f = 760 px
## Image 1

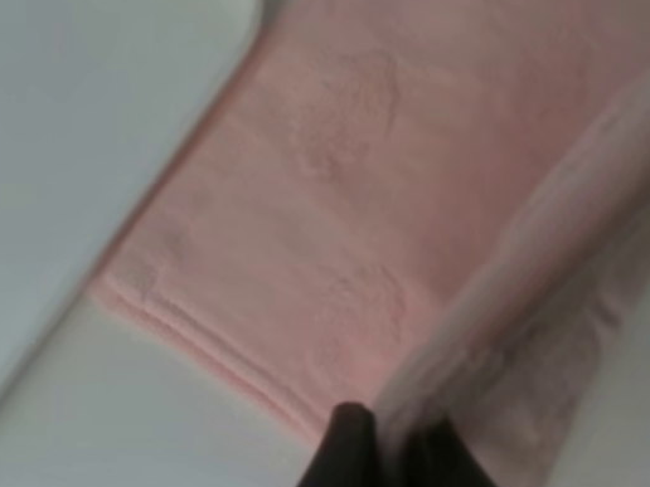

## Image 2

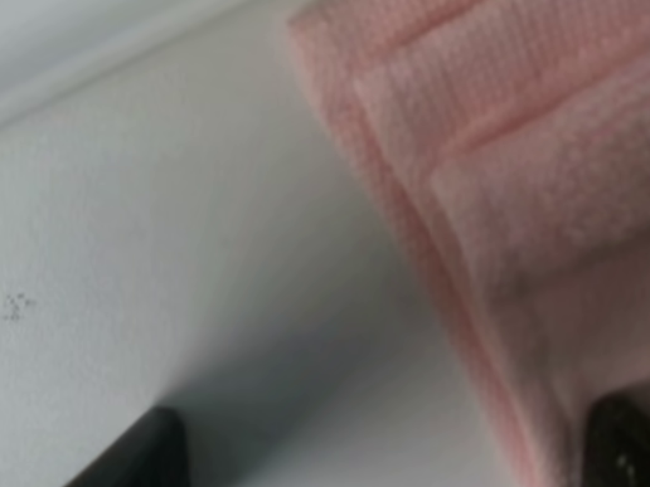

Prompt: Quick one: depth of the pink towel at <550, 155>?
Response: about 97 mm

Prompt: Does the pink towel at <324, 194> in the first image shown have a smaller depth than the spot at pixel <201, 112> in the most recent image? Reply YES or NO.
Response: NO

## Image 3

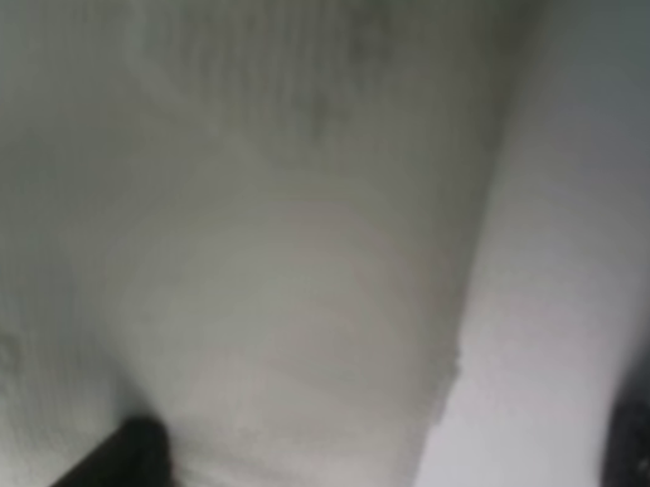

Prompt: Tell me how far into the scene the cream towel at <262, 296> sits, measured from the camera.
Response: about 104 mm

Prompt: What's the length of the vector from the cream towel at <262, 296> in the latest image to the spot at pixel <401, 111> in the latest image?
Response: about 32 mm

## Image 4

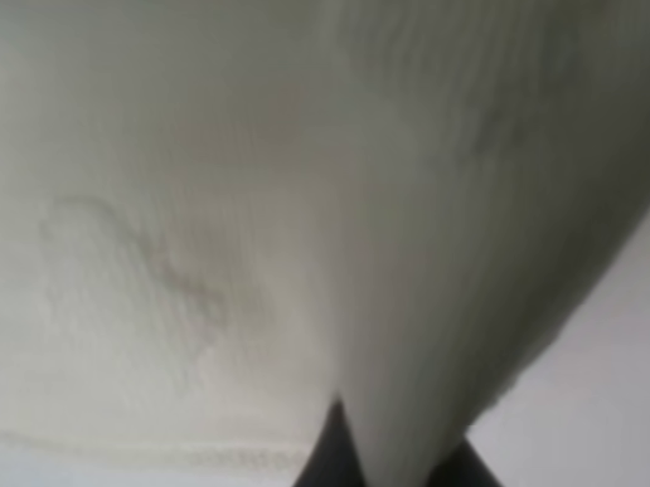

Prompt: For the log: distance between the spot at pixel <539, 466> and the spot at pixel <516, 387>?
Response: about 17 mm

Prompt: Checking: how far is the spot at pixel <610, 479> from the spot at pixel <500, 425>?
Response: about 23 mm

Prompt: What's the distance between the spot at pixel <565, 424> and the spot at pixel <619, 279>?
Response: about 30 mm

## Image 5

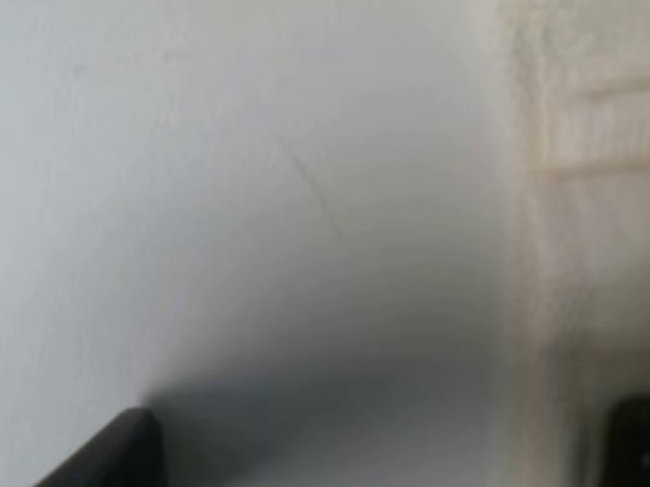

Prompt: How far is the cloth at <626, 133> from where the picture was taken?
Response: about 102 mm

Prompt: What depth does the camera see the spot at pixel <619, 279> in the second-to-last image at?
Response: about 128 mm

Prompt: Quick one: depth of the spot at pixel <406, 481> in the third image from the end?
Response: about 117 mm

